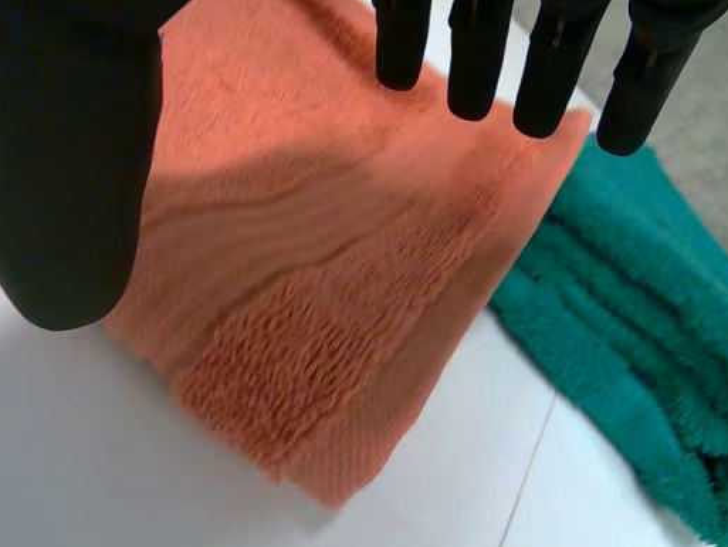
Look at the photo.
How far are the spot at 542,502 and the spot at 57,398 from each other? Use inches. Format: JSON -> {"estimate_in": 6.1}
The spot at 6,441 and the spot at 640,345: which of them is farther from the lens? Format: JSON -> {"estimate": "spot at 640,345"}
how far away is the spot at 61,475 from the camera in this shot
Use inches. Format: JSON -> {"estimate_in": 4.5}
